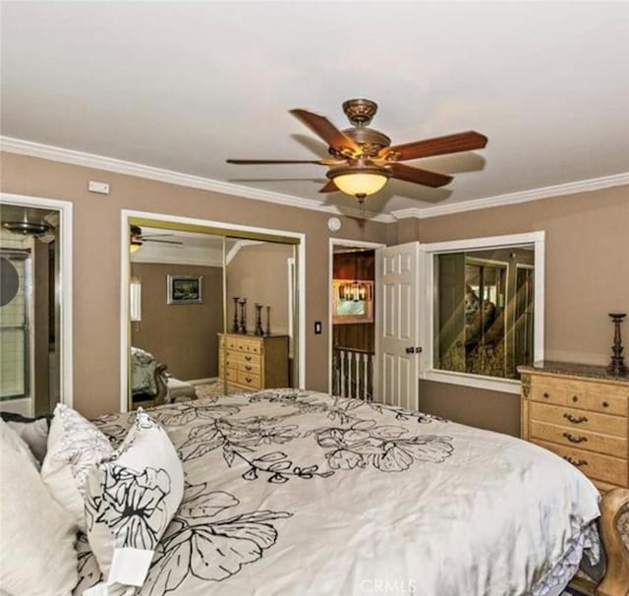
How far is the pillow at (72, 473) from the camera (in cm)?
135.3
